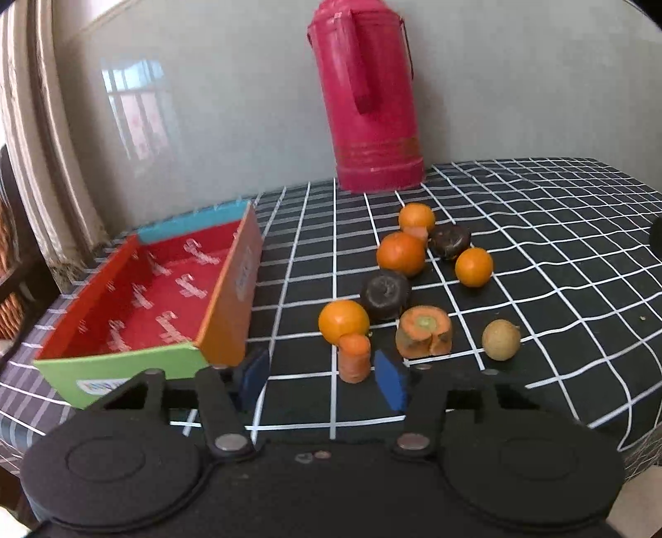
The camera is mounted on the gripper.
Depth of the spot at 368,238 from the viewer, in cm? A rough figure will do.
33 centimeters
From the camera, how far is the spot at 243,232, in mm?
264 millimeters
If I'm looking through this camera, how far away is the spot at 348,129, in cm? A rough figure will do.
41 centimeters
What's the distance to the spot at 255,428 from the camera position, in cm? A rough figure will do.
16 centimeters
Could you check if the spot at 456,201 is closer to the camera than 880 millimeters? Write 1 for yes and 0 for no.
1
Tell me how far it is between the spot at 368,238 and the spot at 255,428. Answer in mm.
230 millimeters
